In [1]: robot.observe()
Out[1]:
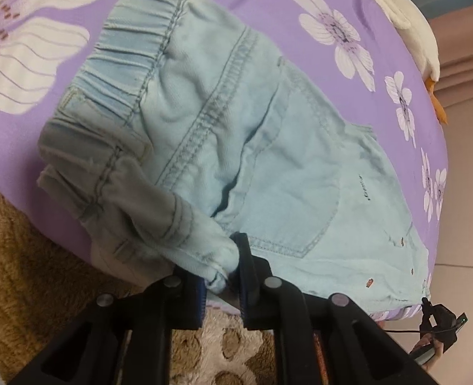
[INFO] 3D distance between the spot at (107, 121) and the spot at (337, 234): 0.203 m
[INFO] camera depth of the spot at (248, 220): 0.140 m
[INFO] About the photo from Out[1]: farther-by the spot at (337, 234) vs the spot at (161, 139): 0.090 m
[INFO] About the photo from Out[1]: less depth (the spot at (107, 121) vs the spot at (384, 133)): The spot at (107, 121)
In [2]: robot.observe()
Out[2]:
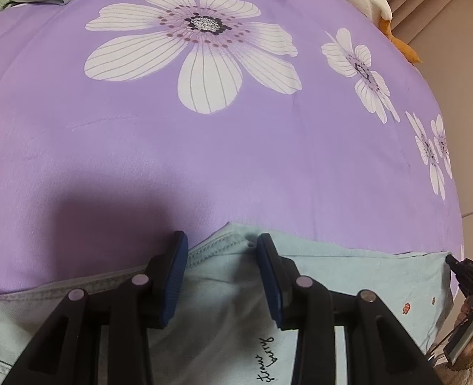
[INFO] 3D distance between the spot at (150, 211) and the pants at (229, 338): 0.081 m
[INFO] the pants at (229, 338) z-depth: 0.099 m
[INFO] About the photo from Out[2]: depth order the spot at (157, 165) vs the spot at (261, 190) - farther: The spot at (261, 190)
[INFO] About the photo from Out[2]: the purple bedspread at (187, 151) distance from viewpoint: 0.128 m
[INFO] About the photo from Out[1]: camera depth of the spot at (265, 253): 0.147 m
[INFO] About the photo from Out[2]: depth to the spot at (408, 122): 0.375 m
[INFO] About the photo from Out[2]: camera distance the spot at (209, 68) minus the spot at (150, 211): 0.052 m
